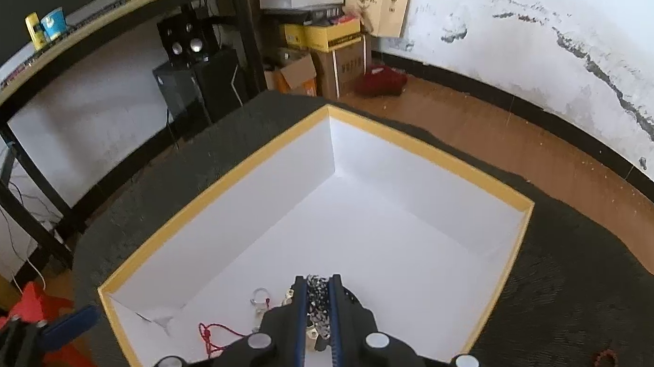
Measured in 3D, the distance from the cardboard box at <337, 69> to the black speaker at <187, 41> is 27 in.
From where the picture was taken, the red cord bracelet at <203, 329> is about 11 in away.
